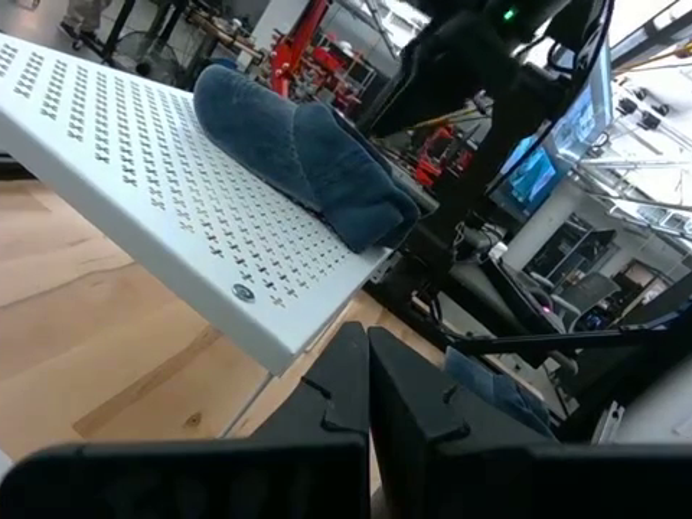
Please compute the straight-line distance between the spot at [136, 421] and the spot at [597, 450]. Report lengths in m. 0.307 m
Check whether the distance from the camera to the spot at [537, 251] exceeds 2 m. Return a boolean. true
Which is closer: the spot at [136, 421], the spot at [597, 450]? the spot at [597, 450]
